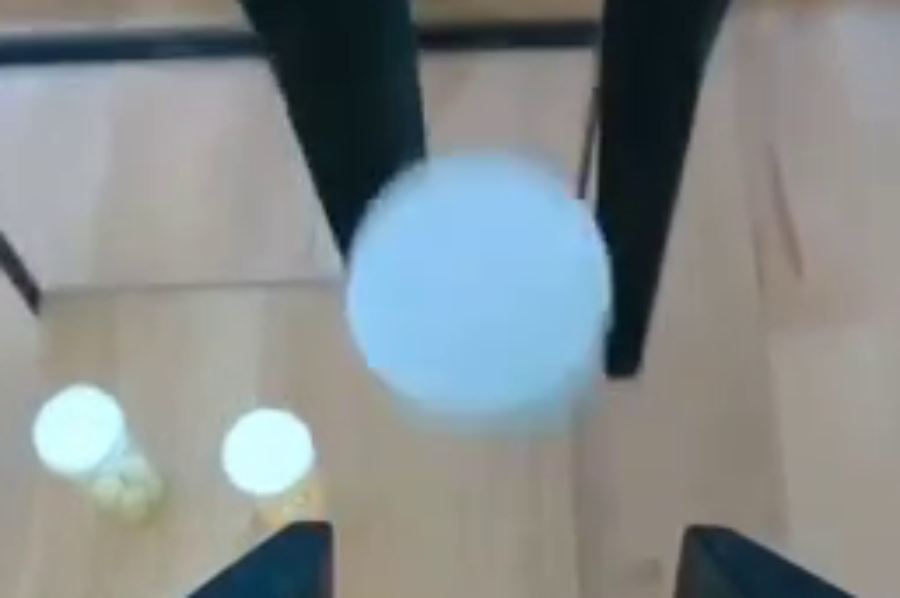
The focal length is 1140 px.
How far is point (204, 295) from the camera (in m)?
0.434
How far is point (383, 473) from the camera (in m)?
0.399
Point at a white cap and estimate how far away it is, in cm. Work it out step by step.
Location: (478, 281)
Edge pixels: (478, 155), (478, 428)
Size in pixels = 428 - 155 = 273 px
Physical size ~ 2.8 cm
Depth = focal length * physical size / size in pixels = 1140 * 2.8 / 273 = 11.7 cm
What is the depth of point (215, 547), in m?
0.390
